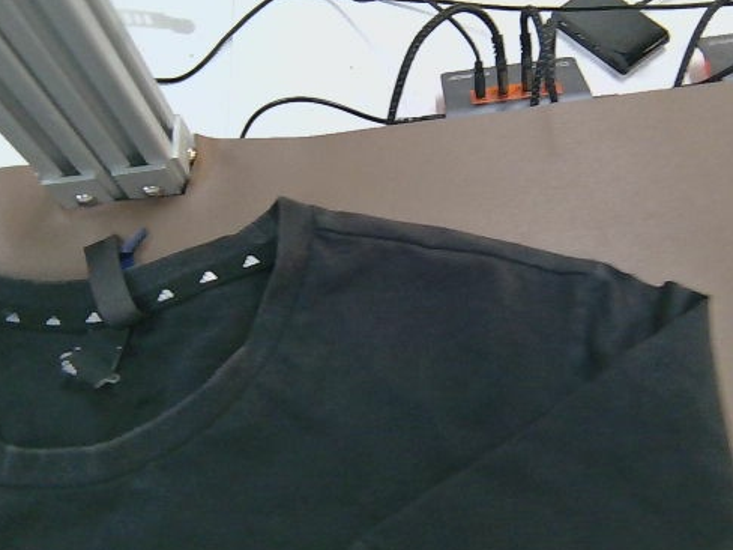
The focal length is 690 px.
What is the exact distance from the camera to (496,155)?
1.098ft

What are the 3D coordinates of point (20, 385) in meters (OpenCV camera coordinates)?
(-0.149, 0.048, 0.308)

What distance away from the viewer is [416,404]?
28.3cm

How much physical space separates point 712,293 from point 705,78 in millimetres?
215

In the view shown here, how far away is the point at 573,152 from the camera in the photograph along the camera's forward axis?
1.081ft

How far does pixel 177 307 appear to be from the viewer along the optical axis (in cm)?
30.4

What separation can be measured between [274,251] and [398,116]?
0.676 feet

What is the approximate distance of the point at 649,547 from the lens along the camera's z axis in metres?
0.237

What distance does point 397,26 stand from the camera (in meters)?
0.530

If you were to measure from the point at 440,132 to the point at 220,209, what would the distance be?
0.115 m

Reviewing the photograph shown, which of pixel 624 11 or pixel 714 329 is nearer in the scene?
pixel 714 329

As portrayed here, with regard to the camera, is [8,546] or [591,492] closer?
[591,492]

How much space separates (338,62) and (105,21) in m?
0.269

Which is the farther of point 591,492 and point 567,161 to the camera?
point 567,161

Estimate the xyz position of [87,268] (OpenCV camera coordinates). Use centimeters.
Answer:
(-12.7, -0.3, 32.4)

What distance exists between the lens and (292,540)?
0.267m

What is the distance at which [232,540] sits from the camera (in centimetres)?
26.9

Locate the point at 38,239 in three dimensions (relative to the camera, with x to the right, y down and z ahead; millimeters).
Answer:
(-159, -17, 345)

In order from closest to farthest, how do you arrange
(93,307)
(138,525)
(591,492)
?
(591,492), (138,525), (93,307)

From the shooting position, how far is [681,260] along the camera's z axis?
11.68 inches

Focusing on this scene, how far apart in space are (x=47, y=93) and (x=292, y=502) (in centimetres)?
18.9

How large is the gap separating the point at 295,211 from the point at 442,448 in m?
0.123

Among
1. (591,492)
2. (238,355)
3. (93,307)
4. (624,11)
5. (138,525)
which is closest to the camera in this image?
(591,492)
